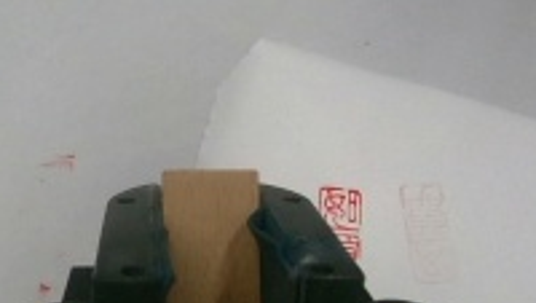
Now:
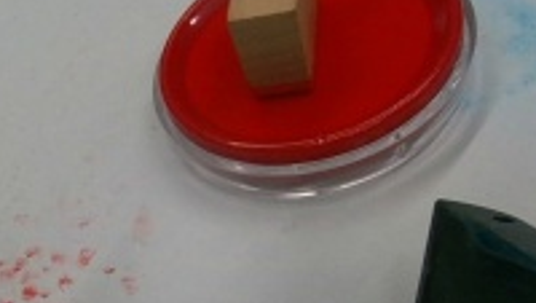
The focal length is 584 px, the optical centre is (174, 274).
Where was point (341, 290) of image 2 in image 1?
out of view
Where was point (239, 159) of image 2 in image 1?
out of view
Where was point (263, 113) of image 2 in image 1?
out of view
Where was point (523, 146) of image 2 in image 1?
out of view
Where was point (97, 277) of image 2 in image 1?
out of view
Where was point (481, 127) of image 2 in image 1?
out of view
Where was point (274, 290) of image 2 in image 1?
out of view
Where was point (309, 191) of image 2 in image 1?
out of view
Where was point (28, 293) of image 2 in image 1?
out of view
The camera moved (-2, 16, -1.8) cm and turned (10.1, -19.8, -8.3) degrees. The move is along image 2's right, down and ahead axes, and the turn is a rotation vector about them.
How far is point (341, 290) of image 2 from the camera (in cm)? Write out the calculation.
Same point in image 1: out of view, so can't triangulate
Depth by eye ~ 12.6 cm
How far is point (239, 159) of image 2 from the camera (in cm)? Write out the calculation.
Same point in image 1: out of view, so can't triangulate
Depth by eye ~ 13.7 cm
